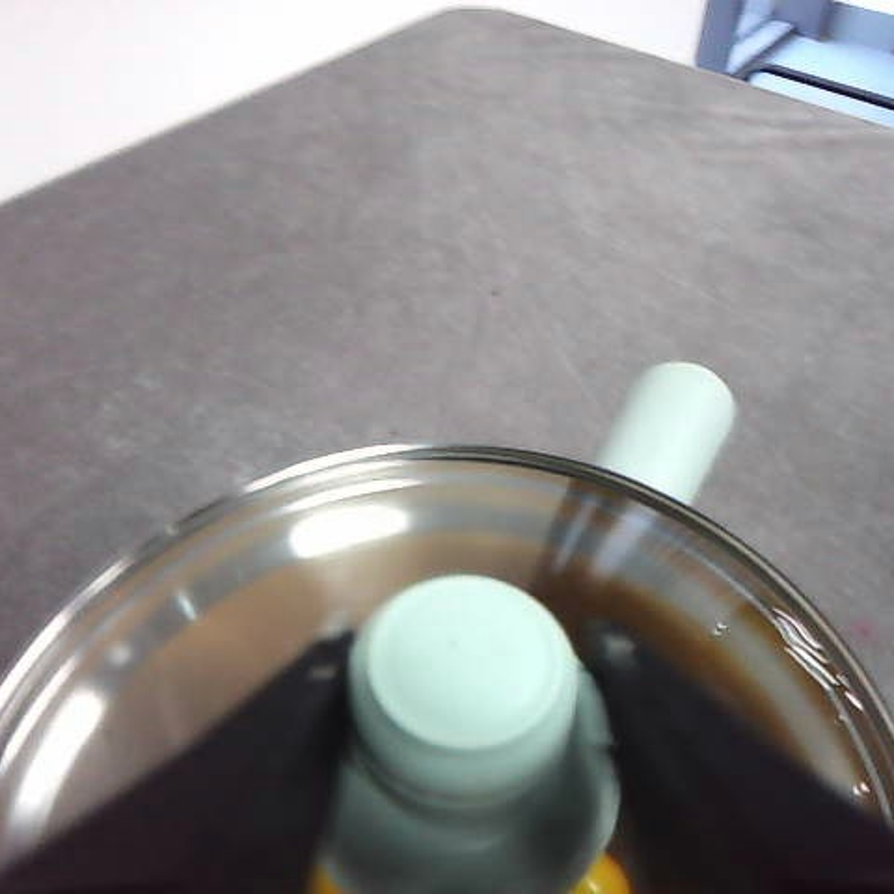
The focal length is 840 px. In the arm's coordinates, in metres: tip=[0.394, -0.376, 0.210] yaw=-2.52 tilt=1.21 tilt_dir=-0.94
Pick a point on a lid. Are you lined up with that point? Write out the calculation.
Lid: pixel (190, 623)
Where the gripper would land if it went straight down: (482, 651)
Error right in the picture ≈ -0.058 m
Error up in the picture ≈ 0.032 m
Picture right, in the arm's axes = (cos(yaw), sin(yaw)) = (cos(-2.52), sin(-2.52)) = (-0.813, -0.582)
Picture up, in the arm's axes = (-sin(yaw), cos(yaw)) = (0.582, -0.813)
Move = error right × picture right + error up × picture up = -0.058 × (-0.813, -0.582) + 0.032 × (0.582, -0.813) = (0.066, 0.008) m
Target = tip + move = (0.394, -0.376) + (0.066, 0.008) = (0.460, -0.368) m
Length of the move = √(0.066² + 0.008²) = 0.066 m
Lined up (within 0.02 m)? 0.066 ≥ 0.02, so no
